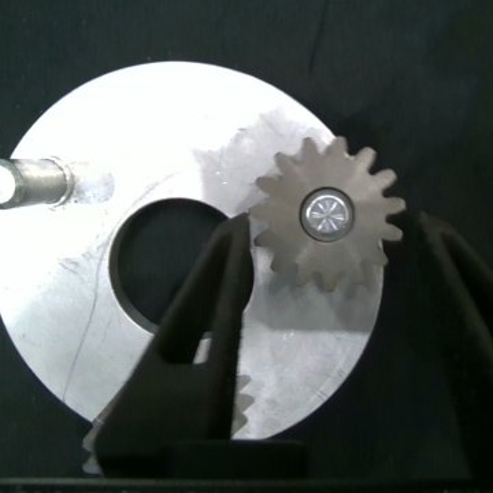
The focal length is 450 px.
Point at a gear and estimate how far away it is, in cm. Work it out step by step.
Position in the image: (326, 210)
Edges: (295, 264), (366, 148)
Apparent span = sqrt((366 - 295)**2 + (264 - 148)**2) = 136 px
Real span ~ 3.6 cm
Depth = focal length * real span / apparent span = 450 * 3.6 / 136 = 11.9 cm
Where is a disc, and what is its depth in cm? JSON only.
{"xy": [170, 130], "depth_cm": 14.5}
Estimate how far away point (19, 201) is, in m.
0.128
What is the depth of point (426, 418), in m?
0.166
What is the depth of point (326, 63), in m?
0.146
